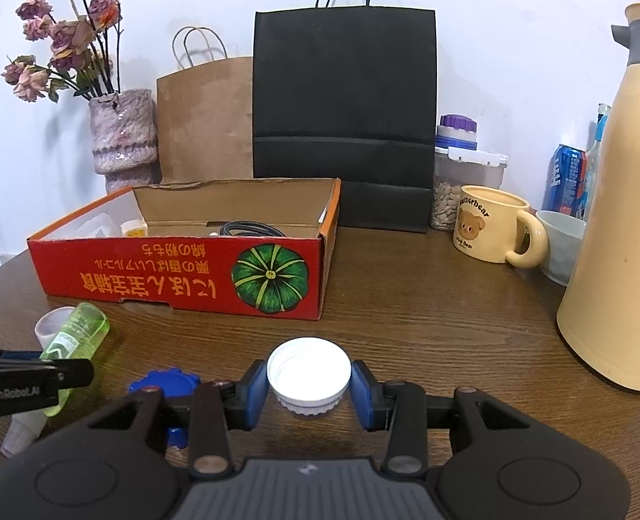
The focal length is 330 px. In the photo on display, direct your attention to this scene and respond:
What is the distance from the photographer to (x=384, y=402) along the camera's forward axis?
96 millimetres

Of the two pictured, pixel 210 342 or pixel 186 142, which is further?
pixel 186 142

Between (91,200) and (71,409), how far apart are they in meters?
0.70

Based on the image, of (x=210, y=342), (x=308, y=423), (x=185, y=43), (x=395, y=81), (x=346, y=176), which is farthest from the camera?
(x=185, y=43)

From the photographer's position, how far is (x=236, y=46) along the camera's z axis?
19.29 inches

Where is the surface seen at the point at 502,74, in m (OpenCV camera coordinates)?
(0.312, -0.326, 0.435)

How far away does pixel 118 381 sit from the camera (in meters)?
0.19

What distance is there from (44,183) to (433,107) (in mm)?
967

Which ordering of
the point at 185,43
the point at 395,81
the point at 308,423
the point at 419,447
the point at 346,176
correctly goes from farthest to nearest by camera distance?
the point at 185,43 > the point at 346,176 > the point at 395,81 > the point at 308,423 > the point at 419,447

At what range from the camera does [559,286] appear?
0.32 meters

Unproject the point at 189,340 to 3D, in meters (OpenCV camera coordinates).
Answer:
(-0.100, 0.060, 0.232)

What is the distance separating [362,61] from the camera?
14.99 inches

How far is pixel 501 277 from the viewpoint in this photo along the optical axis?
1.100ft

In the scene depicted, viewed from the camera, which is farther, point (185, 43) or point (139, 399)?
point (185, 43)

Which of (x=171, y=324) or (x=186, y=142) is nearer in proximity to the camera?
(x=171, y=324)

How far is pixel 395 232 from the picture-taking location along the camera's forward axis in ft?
1.49

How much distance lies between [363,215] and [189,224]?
0.852 ft

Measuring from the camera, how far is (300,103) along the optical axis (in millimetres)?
419

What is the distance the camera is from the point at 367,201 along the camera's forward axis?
454 mm

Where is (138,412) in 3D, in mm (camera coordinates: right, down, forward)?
(-46, 38, 68)

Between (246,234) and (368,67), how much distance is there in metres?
0.27

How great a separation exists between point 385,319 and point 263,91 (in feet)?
1.16

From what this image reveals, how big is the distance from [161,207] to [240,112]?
0.19 metres
